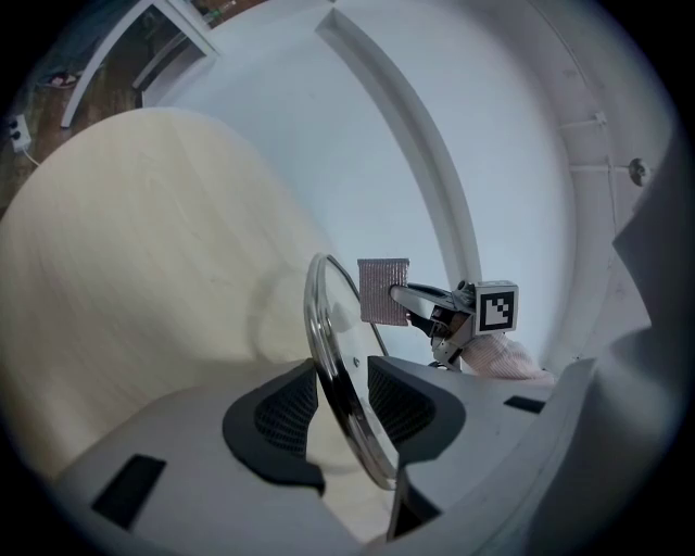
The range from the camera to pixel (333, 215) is 82.9 centimeters.
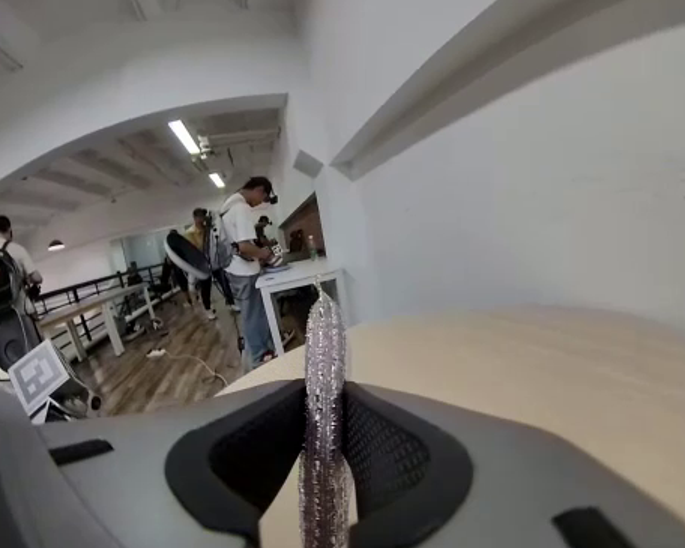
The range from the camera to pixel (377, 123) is 97.9 centimeters.
